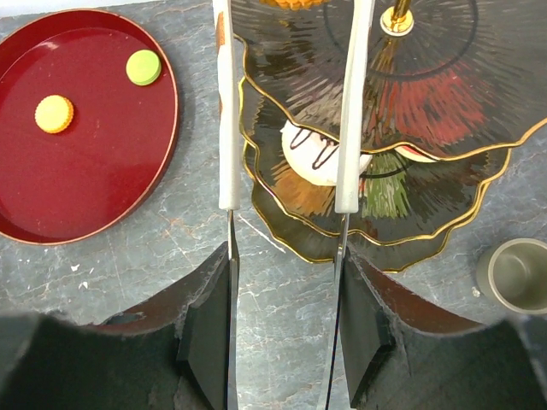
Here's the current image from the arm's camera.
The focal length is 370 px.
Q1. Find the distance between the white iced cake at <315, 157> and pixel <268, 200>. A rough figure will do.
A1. Around 126 mm

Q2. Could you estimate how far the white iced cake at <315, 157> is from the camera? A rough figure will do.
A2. Around 260 mm

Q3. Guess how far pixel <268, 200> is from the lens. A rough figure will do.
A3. Around 377 mm

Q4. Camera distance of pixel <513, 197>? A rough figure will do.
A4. Around 373 mm

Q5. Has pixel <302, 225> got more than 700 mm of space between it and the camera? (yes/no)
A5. No

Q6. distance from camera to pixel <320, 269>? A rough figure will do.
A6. Around 397 mm

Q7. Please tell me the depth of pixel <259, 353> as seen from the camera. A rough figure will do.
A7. Around 394 mm

